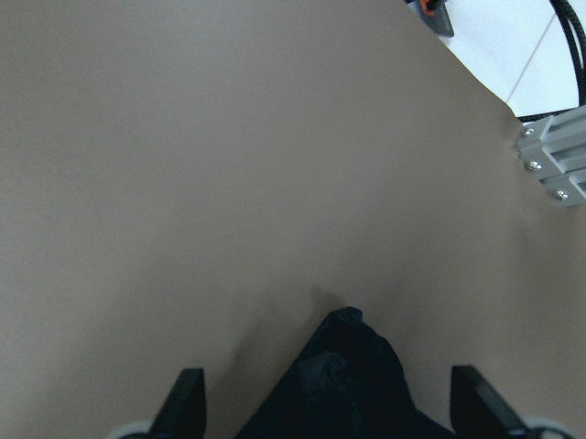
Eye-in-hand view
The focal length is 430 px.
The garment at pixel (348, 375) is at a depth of 0.197 meters.
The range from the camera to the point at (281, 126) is 0.257 meters.
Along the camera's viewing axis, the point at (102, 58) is 0.222 meters out.
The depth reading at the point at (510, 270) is 0.307 meters.
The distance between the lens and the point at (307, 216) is 0.250 meters.
